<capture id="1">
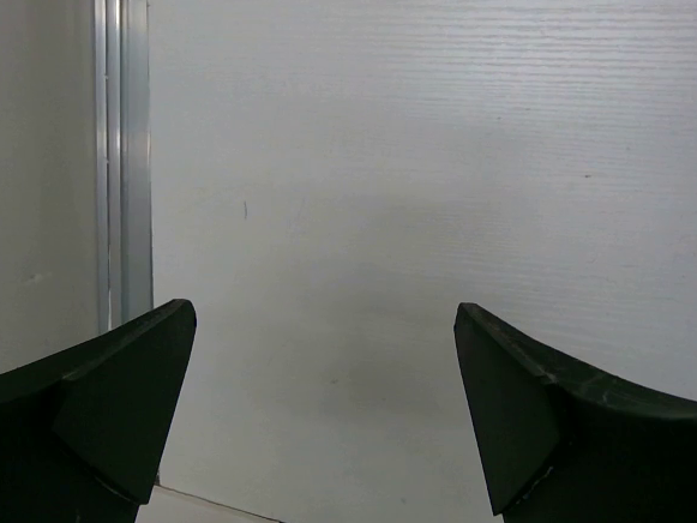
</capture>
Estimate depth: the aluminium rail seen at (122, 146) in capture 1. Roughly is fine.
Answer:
39 centimetres
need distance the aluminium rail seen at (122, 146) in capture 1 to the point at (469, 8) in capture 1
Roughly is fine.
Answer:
29 centimetres
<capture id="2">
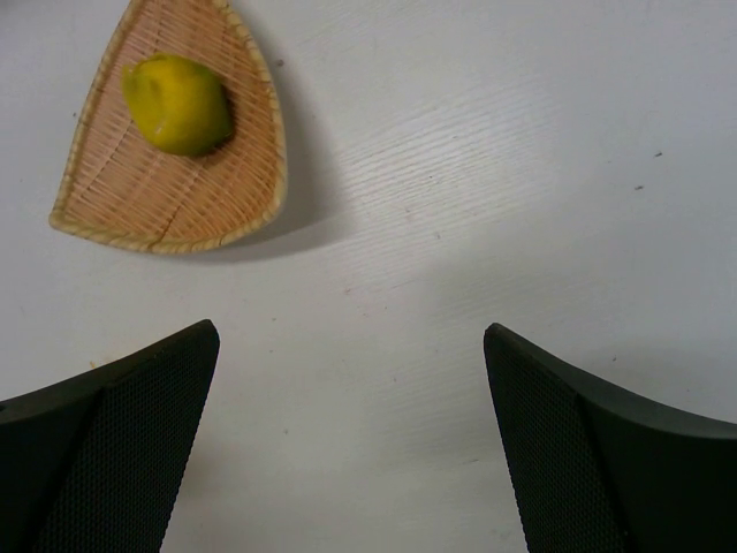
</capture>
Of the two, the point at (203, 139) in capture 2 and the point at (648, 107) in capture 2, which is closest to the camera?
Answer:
The point at (648, 107) in capture 2
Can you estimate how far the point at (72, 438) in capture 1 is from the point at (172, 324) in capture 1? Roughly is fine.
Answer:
5 centimetres
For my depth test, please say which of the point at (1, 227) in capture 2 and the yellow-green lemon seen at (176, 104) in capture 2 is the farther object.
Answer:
The point at (1, 227) in capture 2
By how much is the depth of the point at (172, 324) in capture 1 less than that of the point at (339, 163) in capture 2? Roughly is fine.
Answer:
20 centimetres
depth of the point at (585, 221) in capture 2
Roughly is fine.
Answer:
28 centimetres
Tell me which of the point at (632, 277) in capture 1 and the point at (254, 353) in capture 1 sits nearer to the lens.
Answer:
The point at (632, 277) in capture 1
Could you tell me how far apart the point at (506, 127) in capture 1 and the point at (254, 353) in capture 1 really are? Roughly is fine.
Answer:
24 centimetres
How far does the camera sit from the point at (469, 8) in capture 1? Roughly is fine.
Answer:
28 centimetres
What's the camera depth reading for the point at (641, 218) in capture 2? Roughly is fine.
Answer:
27 centimetres
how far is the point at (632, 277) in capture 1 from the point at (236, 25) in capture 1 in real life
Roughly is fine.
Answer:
30 centimetres
